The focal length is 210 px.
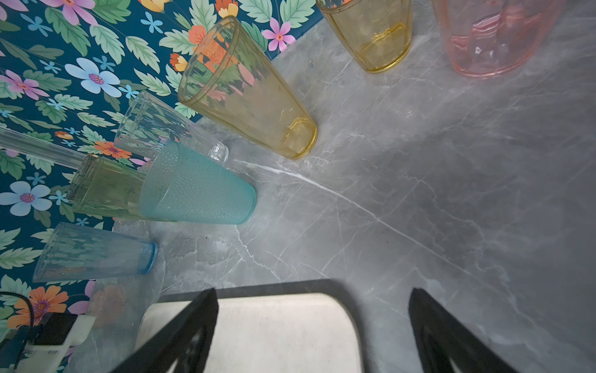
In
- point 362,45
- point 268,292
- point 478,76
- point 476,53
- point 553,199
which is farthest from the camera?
point 268,292

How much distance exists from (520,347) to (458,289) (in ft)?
0.122

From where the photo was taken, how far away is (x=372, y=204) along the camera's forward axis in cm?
20.1

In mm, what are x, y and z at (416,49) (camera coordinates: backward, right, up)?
(-229, 116, 134)

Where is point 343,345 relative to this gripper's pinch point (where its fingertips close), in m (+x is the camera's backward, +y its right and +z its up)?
(-0.077, 0.028, -0.076)

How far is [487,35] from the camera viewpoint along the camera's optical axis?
14.6 cm

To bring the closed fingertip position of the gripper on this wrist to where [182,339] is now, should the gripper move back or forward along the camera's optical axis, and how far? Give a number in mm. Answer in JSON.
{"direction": "back", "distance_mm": 24}

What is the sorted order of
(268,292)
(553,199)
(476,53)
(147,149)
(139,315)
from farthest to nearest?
(139,315) > (147,149) > (268,292) > (476,53) > (553,199)

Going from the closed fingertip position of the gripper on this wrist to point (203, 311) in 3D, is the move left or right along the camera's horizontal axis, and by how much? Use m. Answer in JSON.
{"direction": "left", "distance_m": 0.041}

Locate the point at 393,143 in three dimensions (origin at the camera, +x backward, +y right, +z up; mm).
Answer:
(-209, 83, 34)

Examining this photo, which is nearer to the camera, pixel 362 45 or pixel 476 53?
pixel 476 53

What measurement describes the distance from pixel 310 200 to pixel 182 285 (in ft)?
0.867

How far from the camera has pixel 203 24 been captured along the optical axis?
384 mm

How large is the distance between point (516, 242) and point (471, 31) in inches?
5.43

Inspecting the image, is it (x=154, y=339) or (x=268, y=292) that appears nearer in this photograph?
(x=154, y=339)

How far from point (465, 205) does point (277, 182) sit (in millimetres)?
207

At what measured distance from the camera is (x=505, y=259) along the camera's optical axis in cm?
13.8

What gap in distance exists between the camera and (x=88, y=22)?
36.9cm

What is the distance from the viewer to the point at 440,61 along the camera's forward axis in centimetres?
20.9

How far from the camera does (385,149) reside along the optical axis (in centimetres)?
21.2

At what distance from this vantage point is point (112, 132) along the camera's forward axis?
58.5cm

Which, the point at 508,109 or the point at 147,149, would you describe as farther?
the point at 147,149

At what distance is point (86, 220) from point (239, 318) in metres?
0.735

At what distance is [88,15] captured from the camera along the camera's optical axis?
14.15 inches

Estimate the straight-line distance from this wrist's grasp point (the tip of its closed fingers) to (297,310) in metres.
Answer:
0.131

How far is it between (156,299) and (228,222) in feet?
0.762

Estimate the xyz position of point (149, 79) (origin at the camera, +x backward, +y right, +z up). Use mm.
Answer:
(-464, -359, 210)
